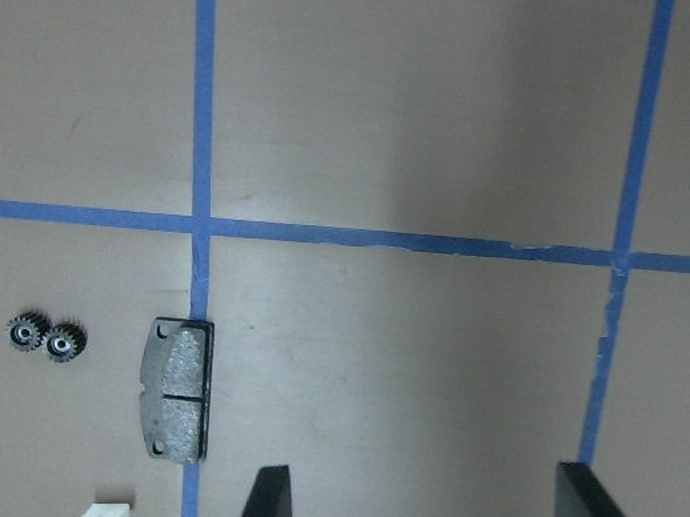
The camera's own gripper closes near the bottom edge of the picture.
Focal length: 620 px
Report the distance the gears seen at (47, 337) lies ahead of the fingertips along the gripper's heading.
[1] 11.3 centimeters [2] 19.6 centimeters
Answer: [2]
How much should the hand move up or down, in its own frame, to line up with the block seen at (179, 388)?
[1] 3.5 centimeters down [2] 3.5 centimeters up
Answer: [1]
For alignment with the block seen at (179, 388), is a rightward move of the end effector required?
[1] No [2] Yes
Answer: [1]
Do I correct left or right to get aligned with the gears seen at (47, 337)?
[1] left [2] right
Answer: [1]
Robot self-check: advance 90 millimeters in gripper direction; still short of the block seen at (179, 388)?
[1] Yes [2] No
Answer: [1]
